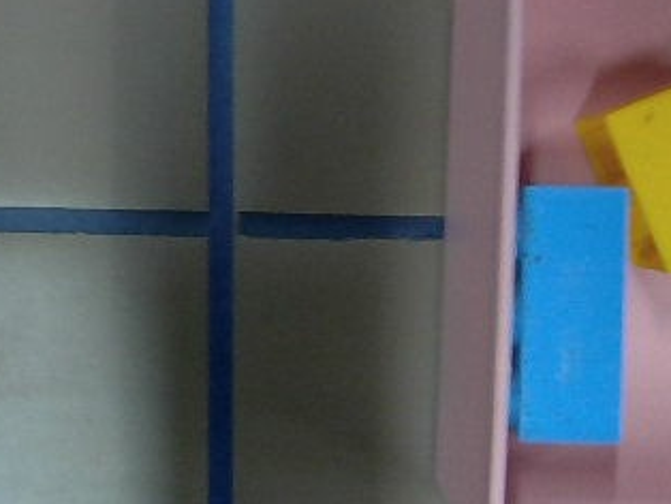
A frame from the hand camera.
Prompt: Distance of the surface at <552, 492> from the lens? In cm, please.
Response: 42.2 cm

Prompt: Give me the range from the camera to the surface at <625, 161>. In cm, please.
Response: 38.4 cm

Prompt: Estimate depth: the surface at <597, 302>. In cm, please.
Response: 38.3 cm

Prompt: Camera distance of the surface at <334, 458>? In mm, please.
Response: 411 mm

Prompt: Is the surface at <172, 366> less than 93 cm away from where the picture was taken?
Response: Yes

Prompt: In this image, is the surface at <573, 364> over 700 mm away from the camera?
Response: No

